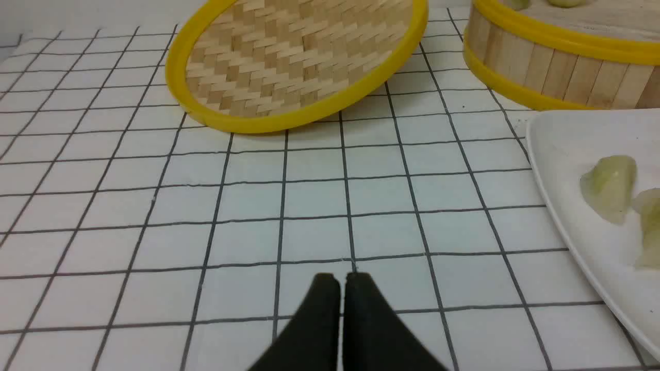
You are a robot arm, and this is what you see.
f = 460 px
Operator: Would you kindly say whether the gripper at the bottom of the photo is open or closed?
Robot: It looks almost fully closed.
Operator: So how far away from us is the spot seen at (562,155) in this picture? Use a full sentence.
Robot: Relative to the camera, the spot seen at (562,155) sits at a depth of 34.1 cm.
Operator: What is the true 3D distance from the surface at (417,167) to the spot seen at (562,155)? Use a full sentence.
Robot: The 3D distance between the surface at (417,167) and the spot seen at (562,155) comes to 10.4 cm.
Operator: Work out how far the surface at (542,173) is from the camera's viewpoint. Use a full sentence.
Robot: The range from the camera to the surface at (542,173) is 31.8 cm.
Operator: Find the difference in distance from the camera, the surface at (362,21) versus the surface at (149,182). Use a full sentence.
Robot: The additional distance from the camera to the surface at (362,21), beyond the surface at (149,182), is 8.6 cm.
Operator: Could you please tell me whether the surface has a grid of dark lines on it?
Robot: Yes, it does.
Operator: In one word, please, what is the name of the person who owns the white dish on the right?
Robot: Unknown
